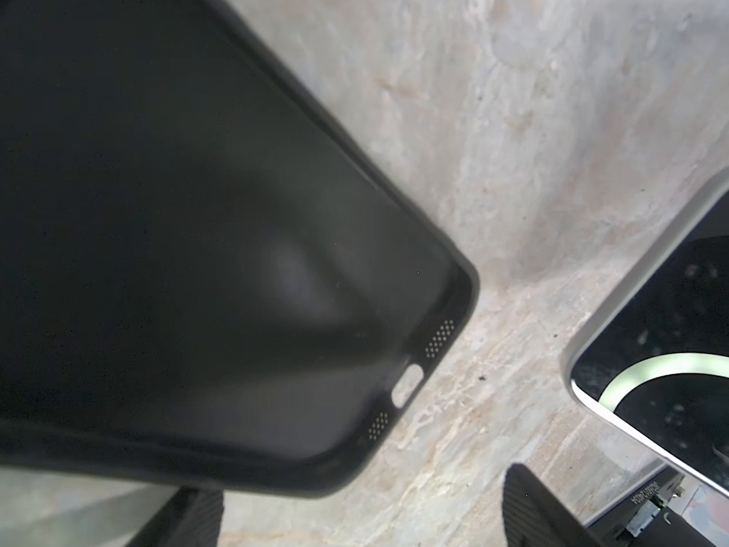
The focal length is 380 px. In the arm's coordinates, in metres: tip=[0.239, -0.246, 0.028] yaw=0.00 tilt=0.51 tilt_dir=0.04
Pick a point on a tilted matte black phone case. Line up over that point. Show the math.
Tilted matte black phone case: pixel (120, 210)
Going straight down, the gripper lands at: (325, 429)
Gap right in the image ≈ -0.035 m
Gap up in the image ≈ 0.066 m
Image right, in the arm's axes = (cos(yaw), sin(yaw)) = (cos(0.00), sin(0.00)) = (1.000, 0.000)
Image up, in the arm's axes = (-sin(yaw), cos(yaw)) = (0.000, 1.000)
Move = gap right · image right + gap up · image up = -0.035 · (1.000, 0.000) + 0.066 · (0.000, 1.000) = (-0.035, 0.066) m
Target = tip + move = (0.239, -0.246) + (-0.035, 0.066) = (0.204, -0.180) m
Length of the move = √((-0.035)² + 0.066²) = 0.075 m
Lined up to begin with (within 0.02 m)? 0.075 ≥ 0.02, so no
